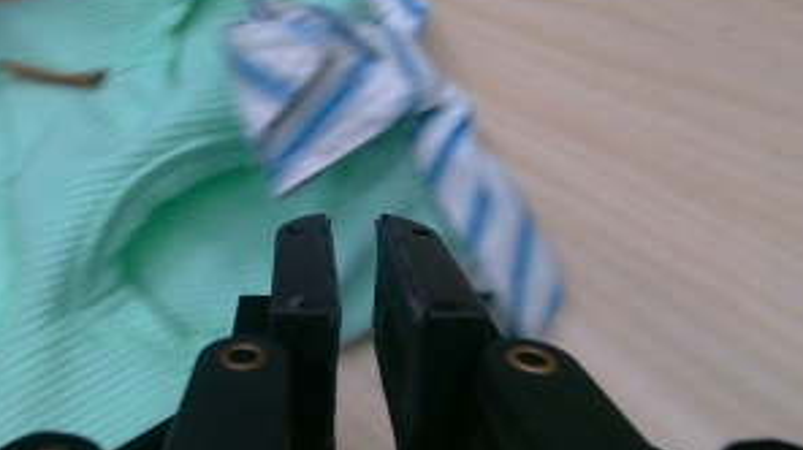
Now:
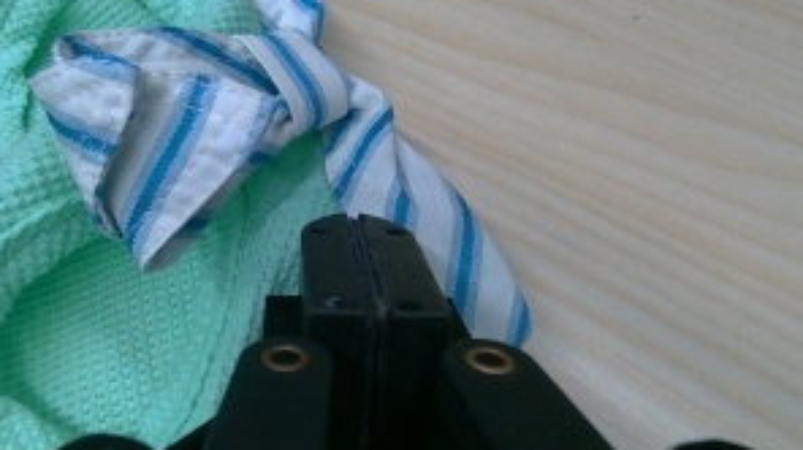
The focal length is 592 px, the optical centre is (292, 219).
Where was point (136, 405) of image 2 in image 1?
hidden
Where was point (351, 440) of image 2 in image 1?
on the gripper
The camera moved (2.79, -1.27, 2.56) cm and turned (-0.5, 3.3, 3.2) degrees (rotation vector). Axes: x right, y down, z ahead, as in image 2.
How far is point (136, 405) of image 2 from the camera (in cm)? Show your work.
In image 1: hidden, so can't triangulate
Depth by eye ≈ 10.7 cm
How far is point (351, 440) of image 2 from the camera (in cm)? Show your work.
In image 1: it moves with the camera, so can't triangulate
Depth by eye ≈ 7.5 cm
